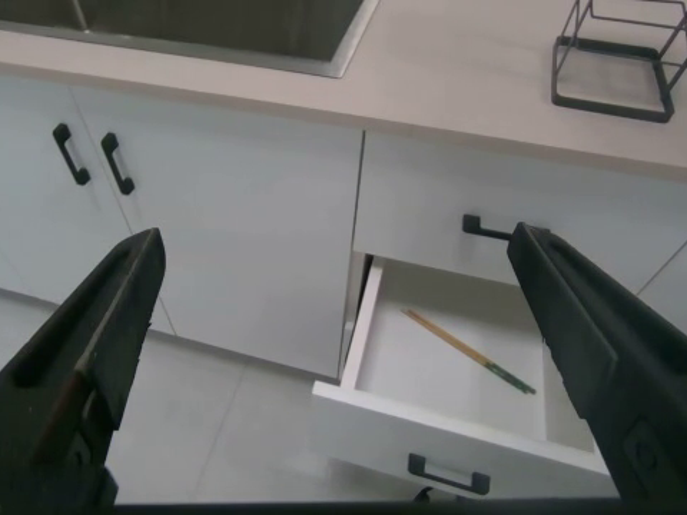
I want to know how far point 515,193 is from the camera. Roughly is fine. Say it as you would aloud.
fifty-five centimetres
Distance of point 123,195 from the lens? Roughly is fine. Say it as you would aloud.
seventy centimetres
Is the camera closer to point 241,404 than to point 497,216? (yes/no)
no
